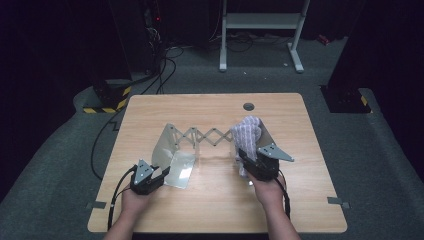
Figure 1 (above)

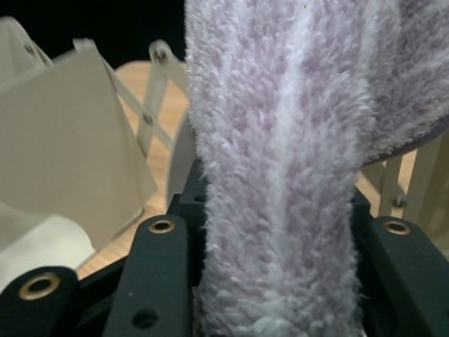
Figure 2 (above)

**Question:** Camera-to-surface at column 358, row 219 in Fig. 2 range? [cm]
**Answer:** 8 centimetres

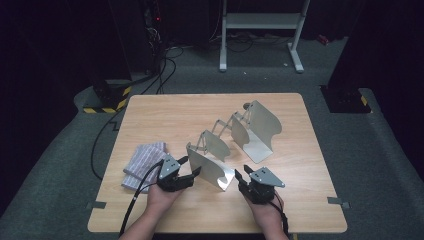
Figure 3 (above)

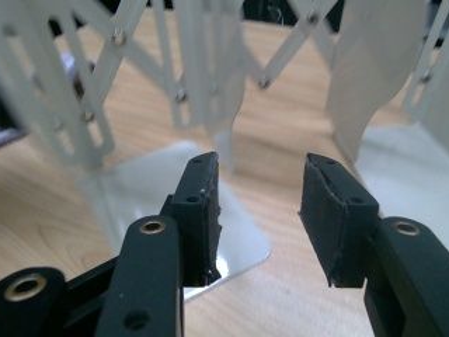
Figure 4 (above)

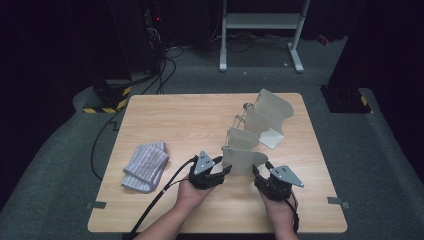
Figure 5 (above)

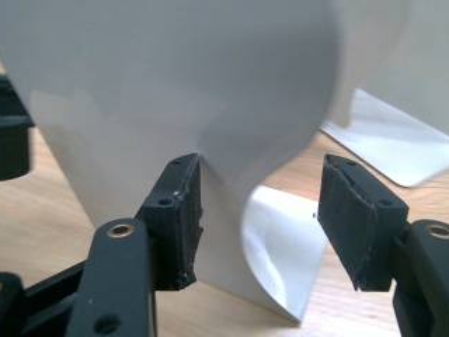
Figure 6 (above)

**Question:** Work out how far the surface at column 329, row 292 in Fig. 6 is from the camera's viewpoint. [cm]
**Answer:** 16 centimetres

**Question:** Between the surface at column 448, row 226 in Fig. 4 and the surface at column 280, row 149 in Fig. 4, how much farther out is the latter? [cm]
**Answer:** 7 centimetres

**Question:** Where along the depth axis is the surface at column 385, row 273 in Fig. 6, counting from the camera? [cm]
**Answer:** 7 centimetres

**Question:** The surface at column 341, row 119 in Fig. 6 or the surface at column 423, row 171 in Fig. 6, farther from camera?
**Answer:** The surface at column 341, row 119 in Fig. 6

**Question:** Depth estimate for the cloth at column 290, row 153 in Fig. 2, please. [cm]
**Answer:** 6 centimetres

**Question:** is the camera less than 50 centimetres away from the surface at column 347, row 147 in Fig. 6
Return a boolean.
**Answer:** True

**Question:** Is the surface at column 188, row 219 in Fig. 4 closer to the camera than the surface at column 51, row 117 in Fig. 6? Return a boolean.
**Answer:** True

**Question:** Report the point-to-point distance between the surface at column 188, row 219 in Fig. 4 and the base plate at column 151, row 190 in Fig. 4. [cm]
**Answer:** 16 centimetres

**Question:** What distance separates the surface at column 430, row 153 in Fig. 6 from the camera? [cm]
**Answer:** 24 centimetres

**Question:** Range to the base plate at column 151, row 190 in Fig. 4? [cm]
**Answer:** 23 centimetres

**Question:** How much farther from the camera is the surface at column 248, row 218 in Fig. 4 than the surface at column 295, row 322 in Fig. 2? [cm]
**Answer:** 15 centimetres

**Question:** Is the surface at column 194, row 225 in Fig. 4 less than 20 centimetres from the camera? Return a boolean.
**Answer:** True

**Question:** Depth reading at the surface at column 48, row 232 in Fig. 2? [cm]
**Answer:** 30 centimetres

